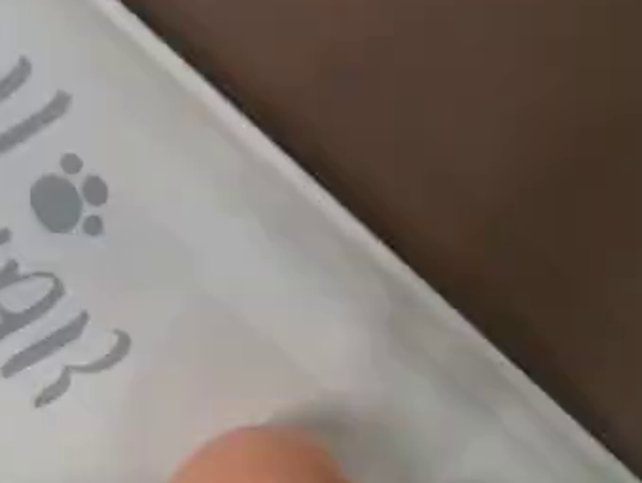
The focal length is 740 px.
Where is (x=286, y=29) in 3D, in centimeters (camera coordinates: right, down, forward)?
(-0.7, -4.3, 15.1)

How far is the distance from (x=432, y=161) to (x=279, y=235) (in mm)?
36

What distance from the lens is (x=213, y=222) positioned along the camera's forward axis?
0.148 meters

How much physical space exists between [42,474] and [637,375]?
13.1 cm

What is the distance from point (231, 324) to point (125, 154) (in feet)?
0.134

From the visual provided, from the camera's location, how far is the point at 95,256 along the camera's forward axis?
0.145 m

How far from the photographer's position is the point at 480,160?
160mm

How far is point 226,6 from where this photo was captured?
0.486ft

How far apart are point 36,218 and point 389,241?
73 millimetres

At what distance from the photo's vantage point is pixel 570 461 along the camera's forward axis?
0.166 meters

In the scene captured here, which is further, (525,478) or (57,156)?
(525,478)

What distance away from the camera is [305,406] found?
0.155 m

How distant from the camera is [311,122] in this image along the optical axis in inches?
6.02

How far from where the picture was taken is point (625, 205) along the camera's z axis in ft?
0.543

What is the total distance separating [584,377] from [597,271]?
2.4cm

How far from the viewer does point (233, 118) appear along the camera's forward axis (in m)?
0.139

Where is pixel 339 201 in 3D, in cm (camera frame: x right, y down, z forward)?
(0.4, -0.8, 15.5)

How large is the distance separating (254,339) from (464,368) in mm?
45

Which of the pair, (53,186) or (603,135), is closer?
(53,186)

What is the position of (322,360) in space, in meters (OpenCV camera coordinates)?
(0.000, 0.025, 0.155)
